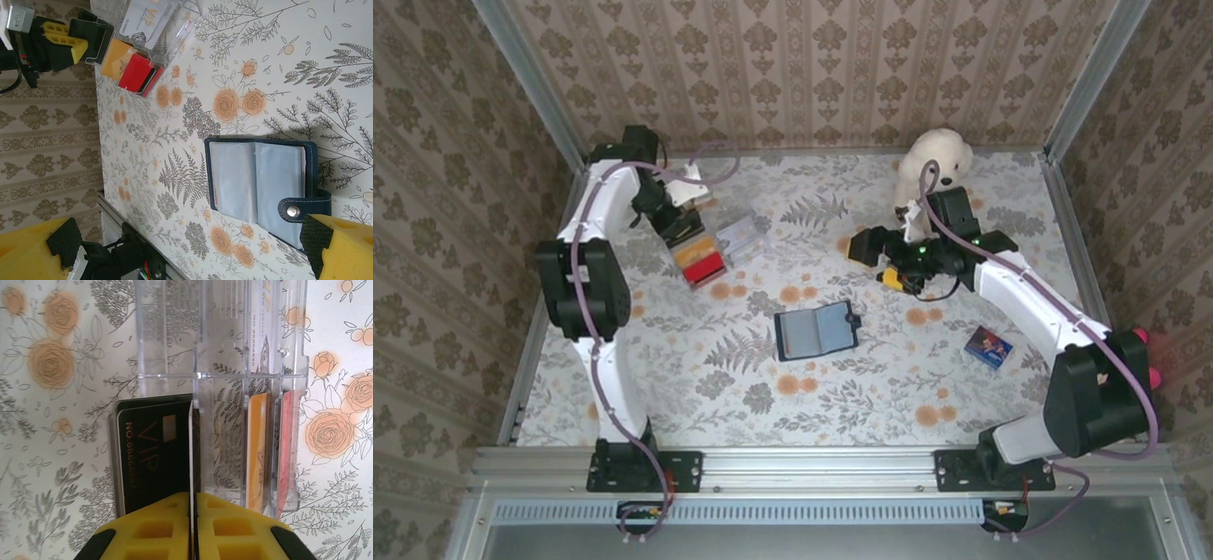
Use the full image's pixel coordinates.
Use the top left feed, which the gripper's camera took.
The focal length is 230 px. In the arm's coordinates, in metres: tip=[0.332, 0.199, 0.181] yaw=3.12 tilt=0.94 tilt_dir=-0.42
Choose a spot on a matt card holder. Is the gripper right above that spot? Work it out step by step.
Matt card holder: pixel (262, 175)
Going straight down, the gripper lands at: (340, 163)
Offset right in the picture ≈ -0.069 m
Offset up in the picture ≈ -0.022 m
Picture right, in the arm's axes = (cos(yaw), sin(yaw)) = (cos(3.12), sin(3.12)) = (-1.000, 0.022)
Picture up, in the arm's axes = (-sin(yaw), cos(yaw)) = (-0.022, -1.000)
Move = offset right * picture right + offset up * picture up = -0.069 * (-1.000, 0.022) + (-0.022) * (-0.022, -1.000) = (0.069, 0.020) m
Goal = tip + move = (0.332, 0.199) + (0.069, 0.020) = (0.401, 0.219) m
Length of the move = sqrt(0.069^2 + 0.020^2) = 0.072 m
Lined up (within 0.02 m)? 0.072 >= 0.02, so no
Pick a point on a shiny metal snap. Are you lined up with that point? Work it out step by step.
Shiny metal snap: pixel (289, 210)
Going straight down, the gripper lands at: (340, 163)
Offset right in the picture ≈ -0.019 m
Offset up in the picture ≈ -0.036 m
Picture right, in the arm's axes = (cos(yaw), sin(yaw)) = (cos(3.12), sin(3.12)) = (-1.000, 0.022)
Picture up, in the arm's axes = (-sin(yaw), cos(yaw)) = (-0.022, -1.000)
Move = offset right * picture right + offset up * picture up = -0.019 * (-1.000, 0.022) + (-0.036) * (-0.022, -1.000) = (0.020, 0.036) m
Goal = tip + move = (0.332, 0.199) + (0.020, 0.036) = (0.352, 0.235) m
Length of the move = sqrt(0.020^2 + 0.036^2) = 0.041 m
Lined up (within 0.02 m)? 0.041 >= 0.02, so no
